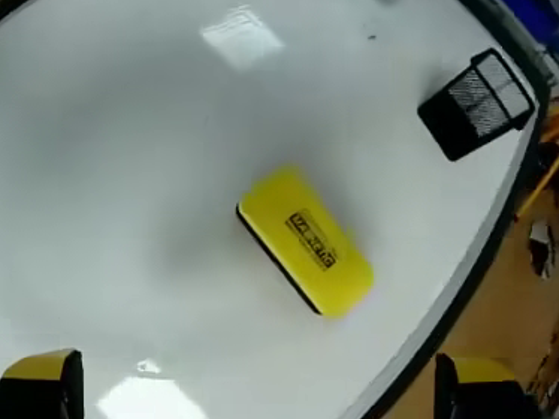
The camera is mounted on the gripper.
End to end, the yellow eraser spans about 11.1 centimeters.
The width of the yellow eraser is 5.2 centimeters.
